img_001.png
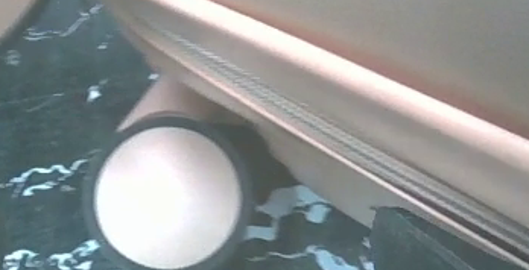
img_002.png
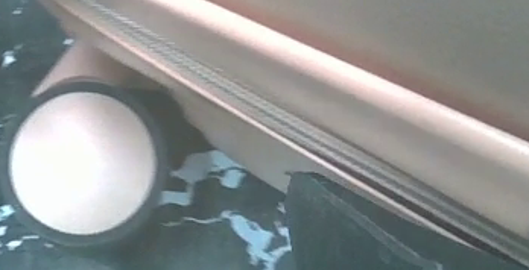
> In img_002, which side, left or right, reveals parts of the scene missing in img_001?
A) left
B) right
B
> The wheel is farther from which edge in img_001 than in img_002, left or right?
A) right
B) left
B
